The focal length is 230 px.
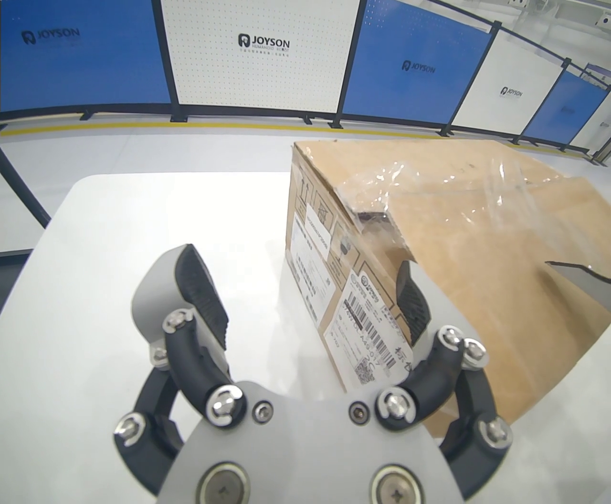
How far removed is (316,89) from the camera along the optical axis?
6.902ft

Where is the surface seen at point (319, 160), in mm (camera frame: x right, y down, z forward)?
(8, -79, 193)

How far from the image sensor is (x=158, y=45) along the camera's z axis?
60.54 inches

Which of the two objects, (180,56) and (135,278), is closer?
(135,278)

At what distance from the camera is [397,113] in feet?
8.185

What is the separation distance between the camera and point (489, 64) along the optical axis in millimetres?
2250

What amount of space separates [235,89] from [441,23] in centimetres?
196.6

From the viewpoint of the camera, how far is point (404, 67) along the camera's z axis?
213.3cm

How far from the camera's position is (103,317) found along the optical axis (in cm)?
24.1

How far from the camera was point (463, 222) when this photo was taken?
16.5cm

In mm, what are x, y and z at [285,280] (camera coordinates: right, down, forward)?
(-33, 38, 308)

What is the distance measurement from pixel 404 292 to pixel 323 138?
2.332m

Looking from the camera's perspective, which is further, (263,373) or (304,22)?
(304,22)

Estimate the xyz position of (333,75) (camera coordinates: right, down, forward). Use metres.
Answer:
(0.209, -1.637, 2.043)

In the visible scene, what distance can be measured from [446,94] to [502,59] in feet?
2.347

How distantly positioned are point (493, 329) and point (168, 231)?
38.3 centimetres

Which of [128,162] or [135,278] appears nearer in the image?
[135,278]

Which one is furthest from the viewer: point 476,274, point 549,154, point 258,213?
point 549,154

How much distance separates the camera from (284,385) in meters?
0.227

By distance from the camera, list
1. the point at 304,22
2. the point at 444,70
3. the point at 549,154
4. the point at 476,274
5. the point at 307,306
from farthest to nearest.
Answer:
the point at 549,154 → the point at 444,70 → the point at 304,22 → the point at 307,306 → the point at 476,274

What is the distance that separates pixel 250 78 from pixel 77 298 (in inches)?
89.19

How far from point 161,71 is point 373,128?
6.681 feet

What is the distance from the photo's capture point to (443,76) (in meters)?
2.272
